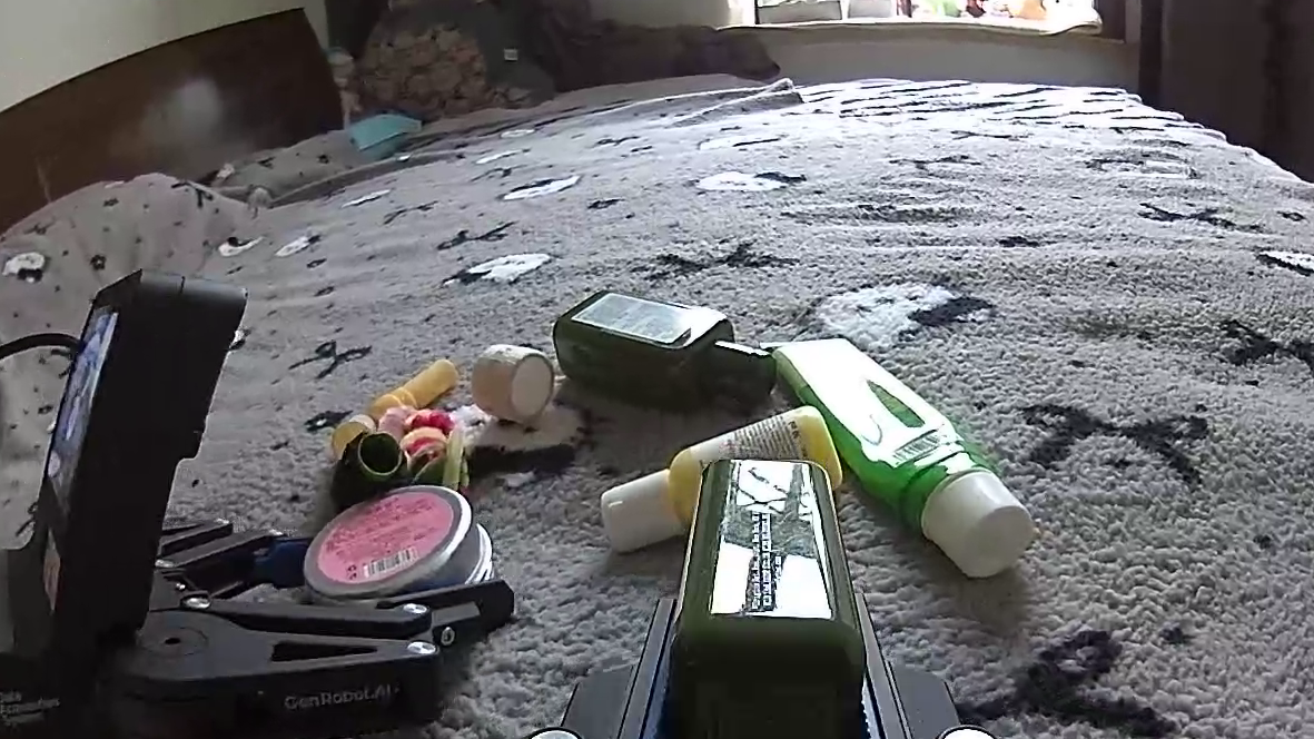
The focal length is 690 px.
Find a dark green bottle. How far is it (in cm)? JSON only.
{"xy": [769, 647], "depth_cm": 8.5}
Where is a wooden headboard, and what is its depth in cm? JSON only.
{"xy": [231, 115], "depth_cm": 112.7}
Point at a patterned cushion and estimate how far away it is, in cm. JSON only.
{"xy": [442, 55], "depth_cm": 140.4}
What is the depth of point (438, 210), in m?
0.694
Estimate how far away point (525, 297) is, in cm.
43.4
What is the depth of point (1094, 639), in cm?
17.0
